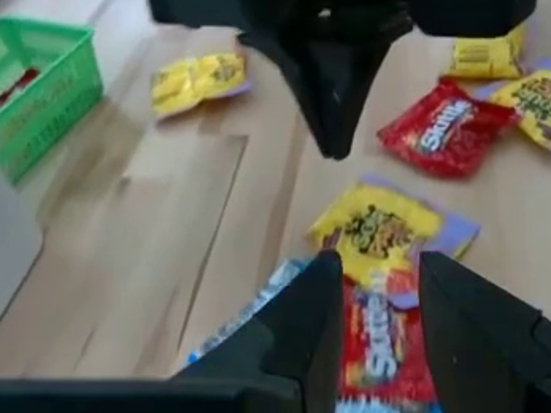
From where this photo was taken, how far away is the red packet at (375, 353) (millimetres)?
249
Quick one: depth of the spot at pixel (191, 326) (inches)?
11.8
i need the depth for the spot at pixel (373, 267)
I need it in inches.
11.3
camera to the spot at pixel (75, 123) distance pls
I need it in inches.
17.4
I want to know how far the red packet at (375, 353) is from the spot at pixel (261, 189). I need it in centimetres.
14.5
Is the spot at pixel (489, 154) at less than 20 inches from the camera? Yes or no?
yes
